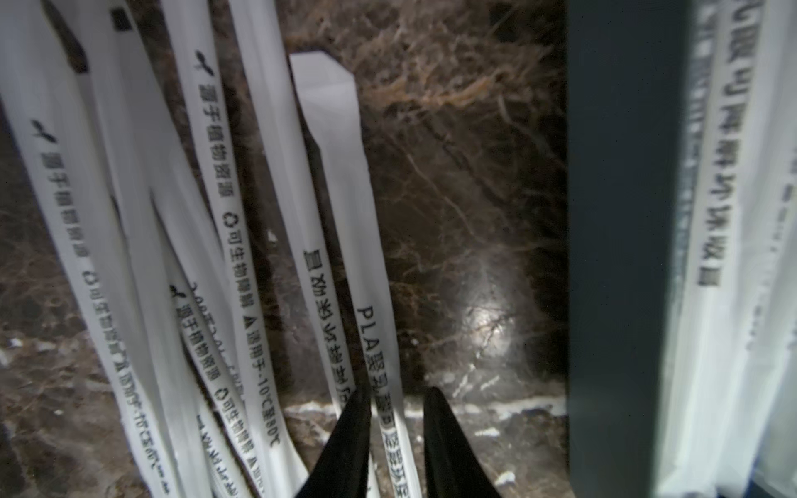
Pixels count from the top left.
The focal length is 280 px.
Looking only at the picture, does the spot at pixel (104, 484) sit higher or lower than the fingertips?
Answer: lower
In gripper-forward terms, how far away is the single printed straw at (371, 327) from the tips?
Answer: about 7 mm
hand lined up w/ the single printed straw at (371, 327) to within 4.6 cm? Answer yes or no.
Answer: yes
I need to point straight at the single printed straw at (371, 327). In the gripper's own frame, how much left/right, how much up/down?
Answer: left: 7 mm and up: 24 mm
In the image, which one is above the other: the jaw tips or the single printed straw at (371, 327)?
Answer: the single printed straw at (371, 327)
